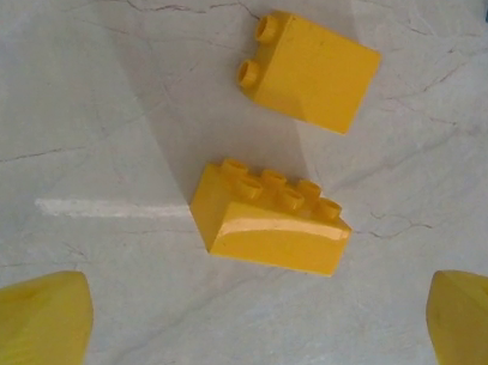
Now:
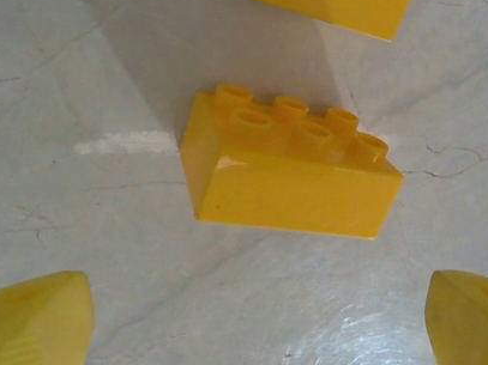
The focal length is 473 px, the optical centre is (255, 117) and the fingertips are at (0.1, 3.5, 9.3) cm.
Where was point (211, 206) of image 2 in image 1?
[220, 243]
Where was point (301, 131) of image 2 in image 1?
[282, 194]
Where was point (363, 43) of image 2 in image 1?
[326, 135]
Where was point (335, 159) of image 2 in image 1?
[305, 215]
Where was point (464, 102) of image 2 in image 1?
[398, 180]
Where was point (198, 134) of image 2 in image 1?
[209, 192]
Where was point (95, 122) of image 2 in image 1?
[132, 182]
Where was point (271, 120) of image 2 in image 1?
[261, 185]
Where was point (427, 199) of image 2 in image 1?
[371, 254]
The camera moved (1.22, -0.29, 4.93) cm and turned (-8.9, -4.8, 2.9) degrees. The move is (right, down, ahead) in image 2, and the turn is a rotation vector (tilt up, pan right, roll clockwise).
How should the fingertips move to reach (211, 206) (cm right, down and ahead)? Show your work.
Match in image 1: (220, 243)
Lens distortion: small
Corrected for the turn = (220, 243) rotated by (8.9, 4.8, -2.9) degrees = (265, 167)
Disparity in x = 265 − 211 = 54 px
Pixels from centre = 265 − 255 = 10 px
Depth = (focal length × move right − pixels from centre × move ahead) ÷ disparity = (473 × 1.22 − 10 × 4.93) ÷ 54 = (577.06 − 49.3) ÷ 54 = 527.76 ÷ 54 = 9.8 cm
Right of the camera = (x − centre x) × depth ÷ focal length = (211 − 255) × 9.8 ÷ 473 = -0.9 cm
Down from the camera = (y − centre y) × depth ÷ focal length = (206 − 117) × 9.8 ÷ 473 = 1.8 cm
Offset = (right, down, depth) − fingertips = (-0.9, 1.8, 9.8) − (0.1, 3.5, 9.3) = (-1.0, -1.7, 0.5) cm
Would closing now pinch that exact spot? maybe
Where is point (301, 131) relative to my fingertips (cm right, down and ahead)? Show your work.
Match in image 1: (282, 194)
Lens distortion: small
Corrected for the turn = (282, 194) rotated by (8.9, 4.8, -2.9) degrees = (324, 118)
Disparity in x = 324 − 301 = 23 px
Pixels from centre = 324 − 255 = 69 px
Depth = (focal length × move right − pixels from centre × move ahead) ÷ disparity = (473 × 1.22 − 69 × 4.93) ÷ 23 = (577.06 − 340.17) ÷ 23 = 236.89 ÷ 23 = 10.3 cm
Right of the camera = (x − centre x) × depth ÷ focal length = (301 − 255) × 10.3 ÷ 473 = 1.0 cm
Down from the camera = (y − centre y) × depth ÷ focal length = (131 − 117) × 10.3 ÷ 473 = 0.3 cm
Offset = (right, down, depth) − fingertips = (1.0, 0.3, 10.3) − (0.1, 3.5, 9.3) = (0.9, -3.2, 1.0) cm
Would closing now pinch that exact spot? no
